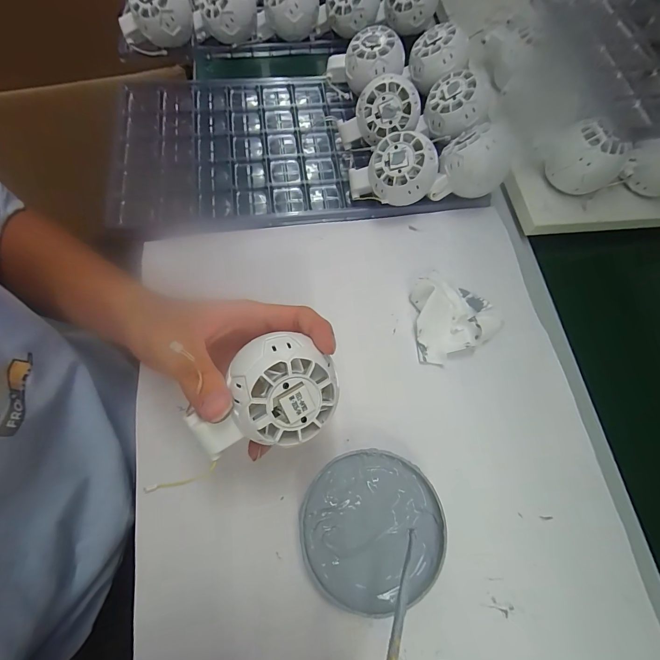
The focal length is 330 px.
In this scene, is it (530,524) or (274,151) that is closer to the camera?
(530,524)

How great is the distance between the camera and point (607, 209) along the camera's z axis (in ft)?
1.090

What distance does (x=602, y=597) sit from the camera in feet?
0.784

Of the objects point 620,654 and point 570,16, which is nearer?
point 620,654

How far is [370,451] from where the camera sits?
0.827 ft

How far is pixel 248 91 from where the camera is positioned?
389mm

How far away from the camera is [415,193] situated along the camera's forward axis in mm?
312

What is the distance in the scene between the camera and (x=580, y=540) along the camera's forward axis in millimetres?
252

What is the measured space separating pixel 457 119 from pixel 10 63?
0.828m

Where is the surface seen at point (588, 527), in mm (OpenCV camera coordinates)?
(198, 151, 256)

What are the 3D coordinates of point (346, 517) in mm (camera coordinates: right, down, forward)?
(12, 136, 243)

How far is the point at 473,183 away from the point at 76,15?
74.3cm

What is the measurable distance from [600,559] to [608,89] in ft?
1.292

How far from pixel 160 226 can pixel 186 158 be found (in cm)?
8.7

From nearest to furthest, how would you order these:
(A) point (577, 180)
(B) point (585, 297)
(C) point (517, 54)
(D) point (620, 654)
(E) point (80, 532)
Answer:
(D) point (620, 654), (E) point (80, 532), (A) point (577, 180), (C) point (517, 54), (B) point (585, 297)

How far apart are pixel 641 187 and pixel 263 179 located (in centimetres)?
38.1

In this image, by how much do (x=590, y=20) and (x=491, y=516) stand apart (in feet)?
1.535

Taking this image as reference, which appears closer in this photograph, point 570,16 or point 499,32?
point 570,16

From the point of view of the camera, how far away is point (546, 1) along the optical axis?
0.339m

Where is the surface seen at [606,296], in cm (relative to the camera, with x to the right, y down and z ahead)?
(62.4, -7.6, 75.4)

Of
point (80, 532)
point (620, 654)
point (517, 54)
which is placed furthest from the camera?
point (517, 54)

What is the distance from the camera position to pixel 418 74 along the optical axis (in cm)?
36.6

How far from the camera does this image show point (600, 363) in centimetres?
78.3
